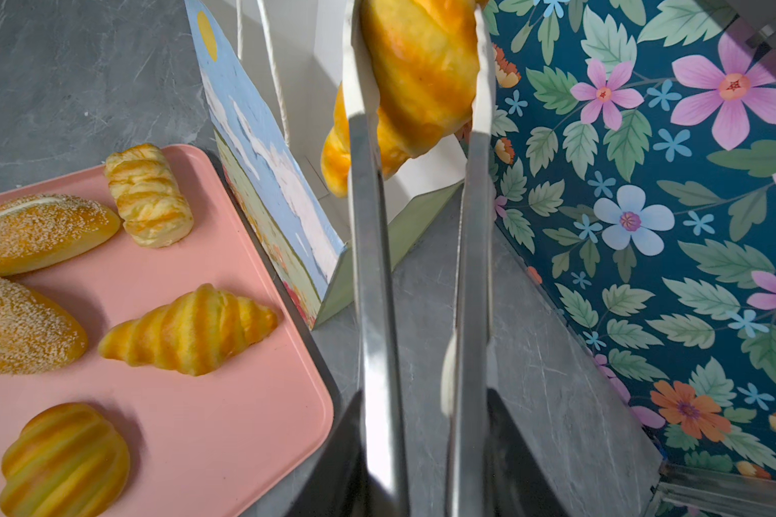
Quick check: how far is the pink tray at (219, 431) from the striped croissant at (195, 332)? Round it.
10 cm or so.
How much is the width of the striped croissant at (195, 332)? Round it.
Best guess: 7 cm.
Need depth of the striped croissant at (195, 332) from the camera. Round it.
It's roughly 33 cm from the lens.
